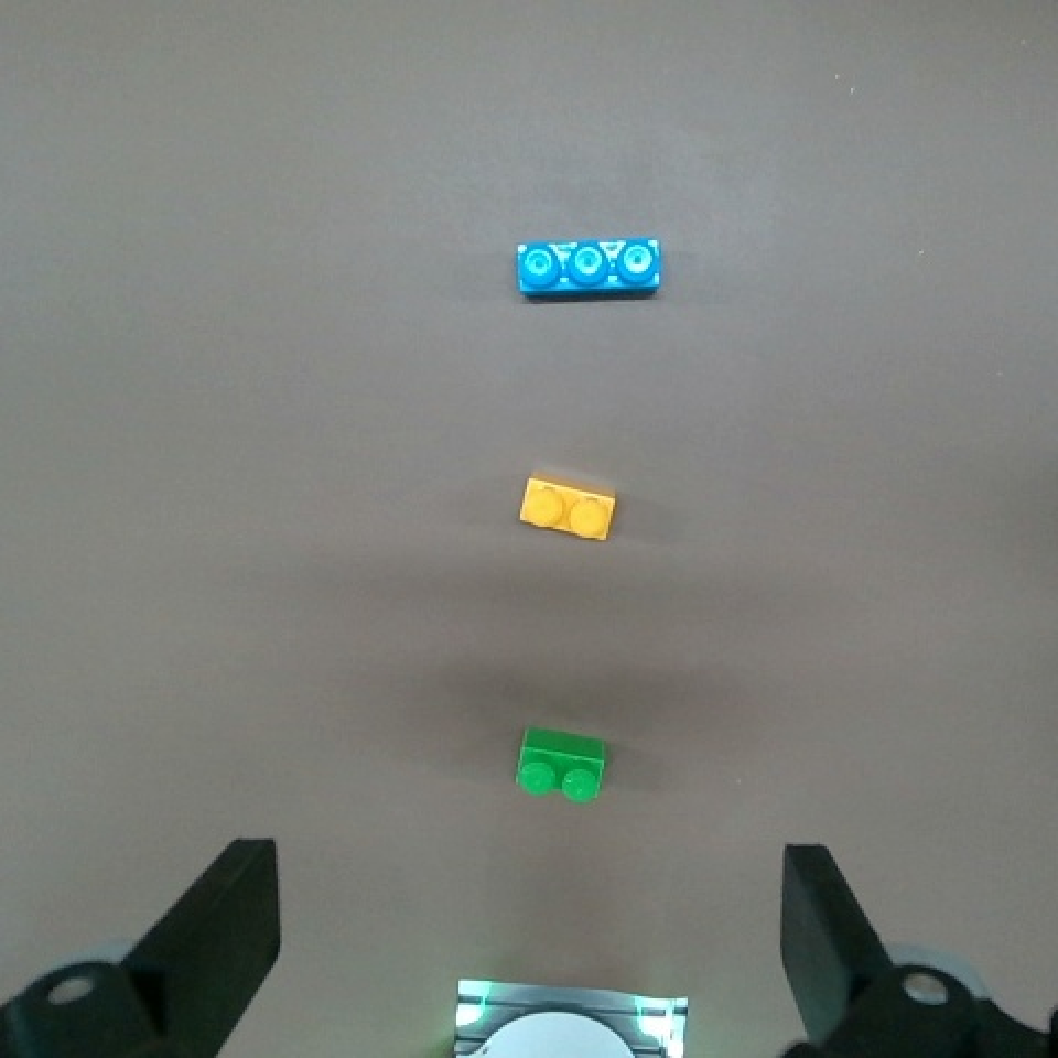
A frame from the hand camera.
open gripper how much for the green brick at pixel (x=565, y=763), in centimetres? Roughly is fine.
4 cm
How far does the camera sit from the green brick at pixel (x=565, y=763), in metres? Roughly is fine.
0.63 m
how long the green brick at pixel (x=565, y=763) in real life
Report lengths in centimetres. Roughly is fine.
6 cm
